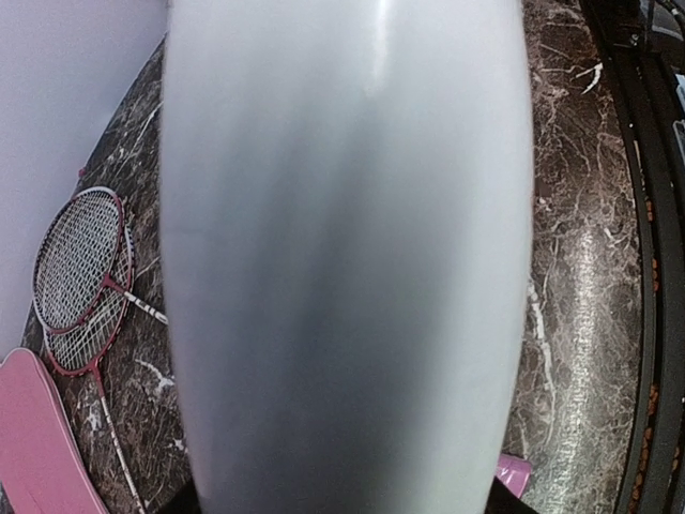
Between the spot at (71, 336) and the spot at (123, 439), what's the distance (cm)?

15.8 cm

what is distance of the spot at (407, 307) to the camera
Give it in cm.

4.8 cm

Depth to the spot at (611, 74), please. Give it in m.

0.251 m

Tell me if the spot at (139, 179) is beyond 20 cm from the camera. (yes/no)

Yes

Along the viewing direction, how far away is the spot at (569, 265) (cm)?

21.7 cm

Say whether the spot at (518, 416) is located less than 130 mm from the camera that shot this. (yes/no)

No

